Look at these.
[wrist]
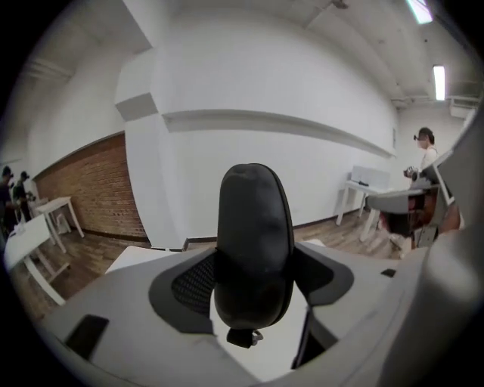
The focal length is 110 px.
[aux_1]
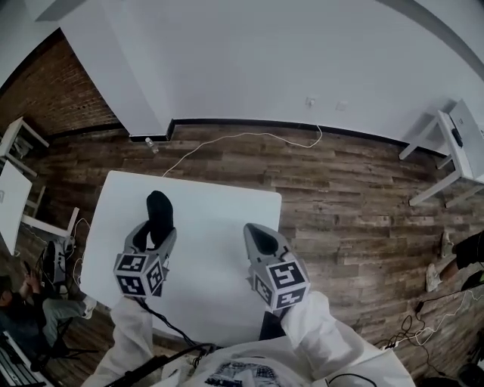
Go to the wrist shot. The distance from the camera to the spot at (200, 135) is 93.2 centimetres.
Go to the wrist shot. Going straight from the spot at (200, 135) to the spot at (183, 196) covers 61.1 centimetres.
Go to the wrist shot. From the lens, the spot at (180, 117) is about 81.8 centimetres away.
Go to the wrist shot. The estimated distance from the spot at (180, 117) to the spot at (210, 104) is 31.5 centimetres.
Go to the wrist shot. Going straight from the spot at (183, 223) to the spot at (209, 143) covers 89.7 centimetres.
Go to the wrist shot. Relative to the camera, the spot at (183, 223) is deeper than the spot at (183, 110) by 44.8 centimetres.
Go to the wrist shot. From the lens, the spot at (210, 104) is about 73.9 centimetres away.
